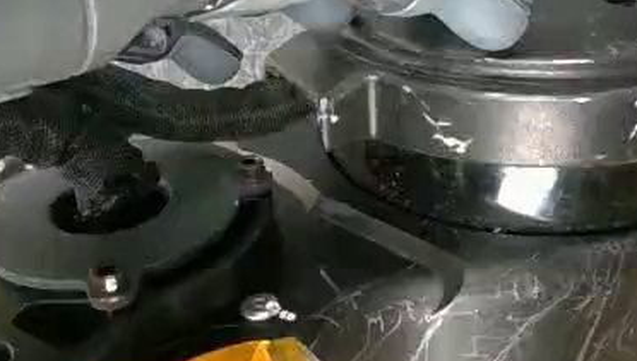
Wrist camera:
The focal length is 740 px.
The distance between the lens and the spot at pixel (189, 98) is 0.17 m.
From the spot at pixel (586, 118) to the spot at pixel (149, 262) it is 0.09 m.
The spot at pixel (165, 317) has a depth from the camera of 0.13 m.
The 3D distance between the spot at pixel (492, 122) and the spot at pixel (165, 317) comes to 0.07 m.
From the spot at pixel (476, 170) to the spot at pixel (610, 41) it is 0.04 m.
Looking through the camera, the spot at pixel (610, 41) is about 0.15 m away.
